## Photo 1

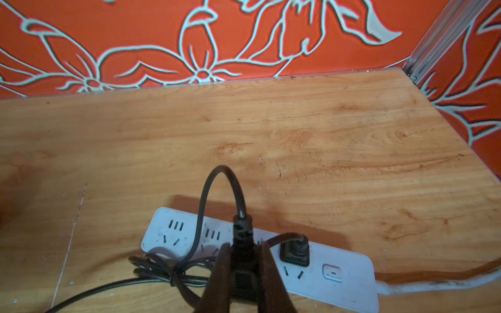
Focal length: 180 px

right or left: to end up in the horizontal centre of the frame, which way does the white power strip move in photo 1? left
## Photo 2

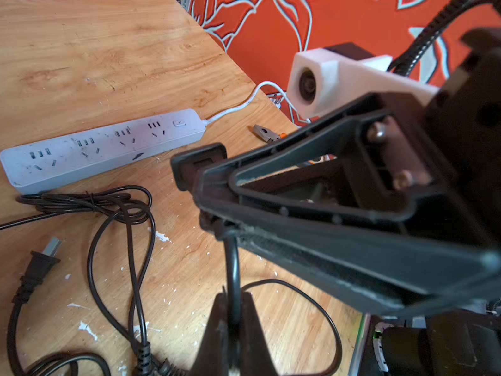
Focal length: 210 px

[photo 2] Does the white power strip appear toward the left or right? left
